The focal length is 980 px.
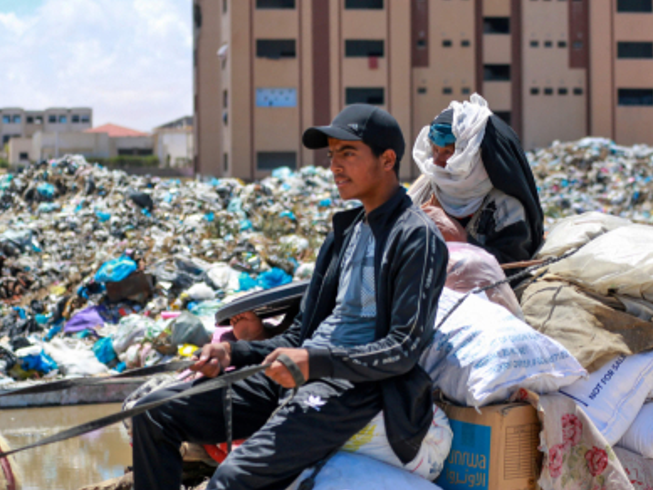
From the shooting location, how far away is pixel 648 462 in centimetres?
351

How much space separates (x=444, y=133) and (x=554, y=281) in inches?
37.1

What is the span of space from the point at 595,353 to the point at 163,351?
8.77 meters

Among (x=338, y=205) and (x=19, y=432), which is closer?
(x=19, y=432)

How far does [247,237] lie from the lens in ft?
59.2

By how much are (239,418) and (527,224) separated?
5.40 ft

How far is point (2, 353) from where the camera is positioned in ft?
38.8

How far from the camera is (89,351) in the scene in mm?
12361

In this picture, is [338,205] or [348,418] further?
[338,205]

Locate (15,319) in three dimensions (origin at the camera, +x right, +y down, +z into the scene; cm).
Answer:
(-428, 103, 1373)

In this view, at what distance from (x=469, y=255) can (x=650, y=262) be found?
69cm

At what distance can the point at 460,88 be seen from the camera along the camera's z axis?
46.9 meters

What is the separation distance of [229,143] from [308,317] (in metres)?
43.5

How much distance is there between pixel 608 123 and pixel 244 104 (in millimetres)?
17615

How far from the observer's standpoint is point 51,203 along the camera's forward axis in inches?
860

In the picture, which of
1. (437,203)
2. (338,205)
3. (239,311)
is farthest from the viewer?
(338,205)

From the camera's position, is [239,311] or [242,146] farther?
[242,146]

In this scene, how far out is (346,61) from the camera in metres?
45.8

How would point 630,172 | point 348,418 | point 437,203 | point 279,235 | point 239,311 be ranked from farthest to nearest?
point 630,172 > point 279,235 > point 437,203 > point 239,311 > point 348,418

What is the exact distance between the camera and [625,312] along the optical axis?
366 cm

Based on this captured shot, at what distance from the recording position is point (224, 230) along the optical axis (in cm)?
1892

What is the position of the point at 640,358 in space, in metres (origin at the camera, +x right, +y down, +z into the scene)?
(1.16, 0.42, 3.59)

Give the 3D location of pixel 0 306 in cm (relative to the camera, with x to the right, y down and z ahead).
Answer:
(-489, 92, 1497)
